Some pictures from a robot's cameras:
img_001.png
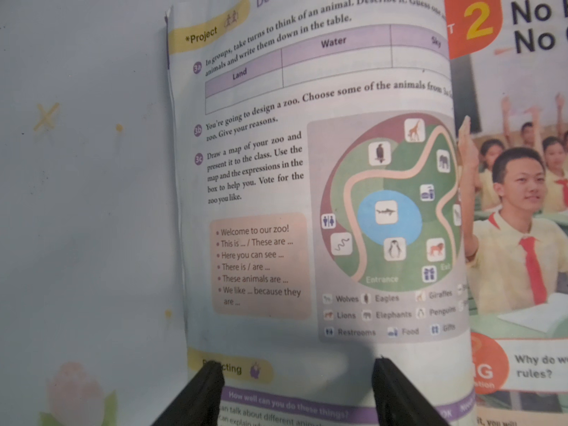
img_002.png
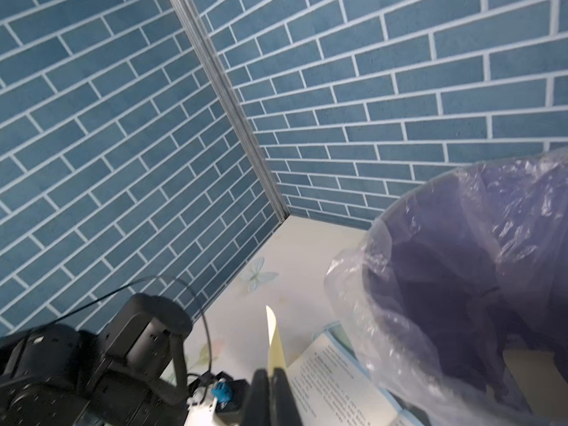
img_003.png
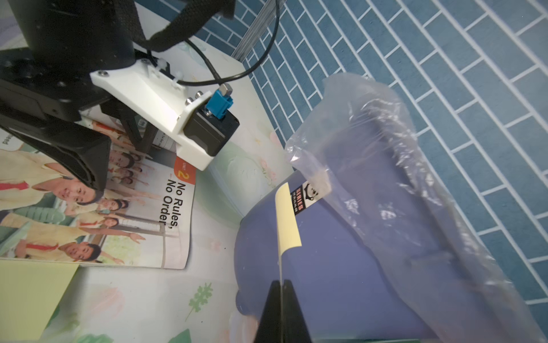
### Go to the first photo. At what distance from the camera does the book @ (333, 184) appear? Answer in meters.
Close to 0.097 m.

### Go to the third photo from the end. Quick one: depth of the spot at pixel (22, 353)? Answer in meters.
Approximately 0.168 m.

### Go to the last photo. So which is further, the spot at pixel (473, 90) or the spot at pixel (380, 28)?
I think the spot at pixel (380, 28).

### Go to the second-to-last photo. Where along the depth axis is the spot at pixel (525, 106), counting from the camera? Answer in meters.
I'd say 0.416 m.

